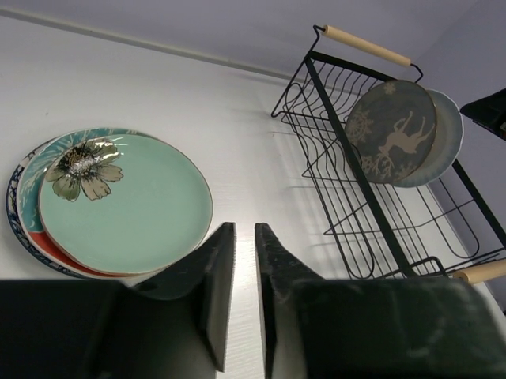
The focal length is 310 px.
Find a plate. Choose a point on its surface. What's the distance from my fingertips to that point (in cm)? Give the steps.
Where the fingertips would meet: at (243, 227), depth ≈ 14.9 cm
Plate: at (125, 203), depth ≈ 39.6 cm
Forward = object depth - fingertip depth = 39.6 - 14.9 = 24.7 cm
Right of the fingertips ≈ -16.1 cm
Down from the fingertips ≈ -0.4 cm
Total distance = √(forward² + right² + down²) = √(24.7² + (-16.1)² + (-0.4)²) = 29.5 cm
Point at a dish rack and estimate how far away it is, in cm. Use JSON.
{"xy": [392, 232], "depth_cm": 39.2}
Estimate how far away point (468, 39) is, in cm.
77.2
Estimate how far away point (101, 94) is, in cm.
48.2
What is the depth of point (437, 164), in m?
0.593
